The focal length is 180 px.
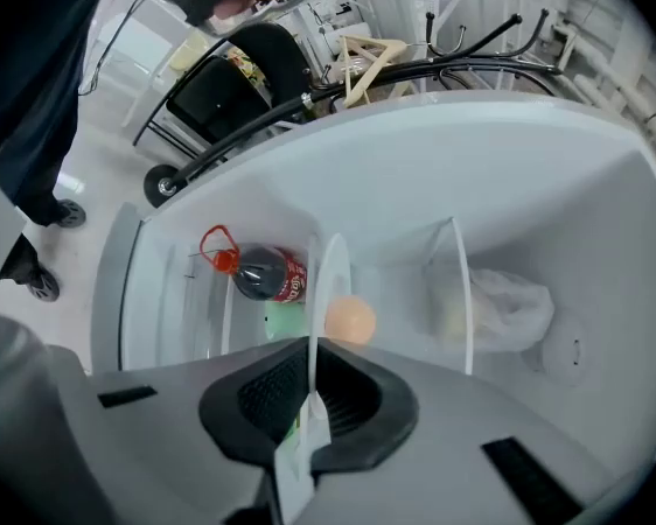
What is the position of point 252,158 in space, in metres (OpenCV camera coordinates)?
(-0.070, -0.098, 0.142)

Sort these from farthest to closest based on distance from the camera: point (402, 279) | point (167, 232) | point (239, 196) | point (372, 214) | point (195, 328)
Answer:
point (402, 279), point (195, 328), point (167, 232), point (372, 214), point (239, 196)

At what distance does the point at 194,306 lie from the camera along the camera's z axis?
30.9cm

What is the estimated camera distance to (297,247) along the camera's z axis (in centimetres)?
31.9

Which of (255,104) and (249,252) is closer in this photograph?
(249,252)

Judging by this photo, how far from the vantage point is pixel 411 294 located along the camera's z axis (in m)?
0.46

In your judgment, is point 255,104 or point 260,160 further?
point 255,104

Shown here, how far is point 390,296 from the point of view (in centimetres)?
47.1

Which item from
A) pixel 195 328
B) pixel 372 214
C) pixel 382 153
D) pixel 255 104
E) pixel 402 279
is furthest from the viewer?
pixel 255 104

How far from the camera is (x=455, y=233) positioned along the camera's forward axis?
0.20m

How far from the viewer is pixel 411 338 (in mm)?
429

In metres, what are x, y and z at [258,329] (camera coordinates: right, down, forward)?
(-0.152, 0.149, 0.361)

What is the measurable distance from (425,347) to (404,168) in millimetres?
451

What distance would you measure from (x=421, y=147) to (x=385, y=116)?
3.6 centimetres

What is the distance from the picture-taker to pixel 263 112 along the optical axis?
26.00 inches

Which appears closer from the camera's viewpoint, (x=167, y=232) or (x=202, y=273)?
(x=167, y=232)

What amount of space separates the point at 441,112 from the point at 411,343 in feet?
1.60

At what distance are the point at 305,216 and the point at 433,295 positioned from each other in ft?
1.24

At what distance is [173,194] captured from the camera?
0.77 m

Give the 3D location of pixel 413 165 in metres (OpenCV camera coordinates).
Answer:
(0.072, -0.080, 0.127)

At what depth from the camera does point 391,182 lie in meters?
0.15

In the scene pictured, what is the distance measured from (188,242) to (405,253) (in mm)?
451

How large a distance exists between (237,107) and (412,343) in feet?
3.79
